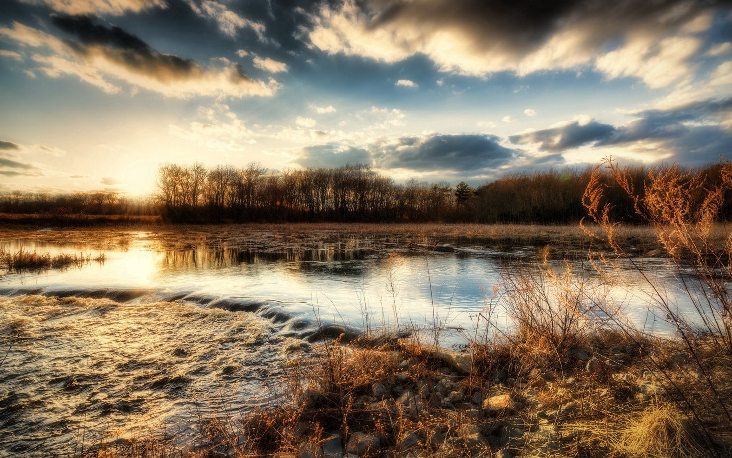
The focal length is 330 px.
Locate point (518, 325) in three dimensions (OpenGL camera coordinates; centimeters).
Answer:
(259, -164, -589)

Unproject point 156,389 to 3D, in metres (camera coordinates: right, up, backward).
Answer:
(-2.87, -2.19, -4.52)

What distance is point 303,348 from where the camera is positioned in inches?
234

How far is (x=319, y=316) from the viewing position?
751cm

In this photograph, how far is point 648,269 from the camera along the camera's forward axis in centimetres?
1242

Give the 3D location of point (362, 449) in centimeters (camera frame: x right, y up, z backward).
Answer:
(-4, -196, -307)

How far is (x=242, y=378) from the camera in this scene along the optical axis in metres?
4.86

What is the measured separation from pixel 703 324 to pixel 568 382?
495 cm

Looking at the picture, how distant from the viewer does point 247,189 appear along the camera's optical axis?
2286 inches

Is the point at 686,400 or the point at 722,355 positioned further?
the point at 722,355

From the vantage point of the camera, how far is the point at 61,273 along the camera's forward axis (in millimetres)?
12398

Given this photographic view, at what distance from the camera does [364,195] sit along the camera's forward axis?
65722mm

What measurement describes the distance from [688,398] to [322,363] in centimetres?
359

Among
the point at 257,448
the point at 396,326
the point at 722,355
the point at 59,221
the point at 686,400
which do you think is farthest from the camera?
the point at 59,221

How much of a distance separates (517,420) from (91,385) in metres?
5.44

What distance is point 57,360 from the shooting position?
5.28m

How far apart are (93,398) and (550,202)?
4861cm

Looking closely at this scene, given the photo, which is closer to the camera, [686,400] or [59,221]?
[686,400]

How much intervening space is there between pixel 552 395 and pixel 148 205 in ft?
207

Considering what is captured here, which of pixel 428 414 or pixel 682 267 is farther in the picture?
pixel 682 267

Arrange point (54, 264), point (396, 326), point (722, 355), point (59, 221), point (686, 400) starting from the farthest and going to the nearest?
point (59, 221), point (54, 264), point (396, 326), point (722, 355), point (686, 400)

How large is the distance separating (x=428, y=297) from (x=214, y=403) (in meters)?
6.28

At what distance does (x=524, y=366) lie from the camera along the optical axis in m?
4.36
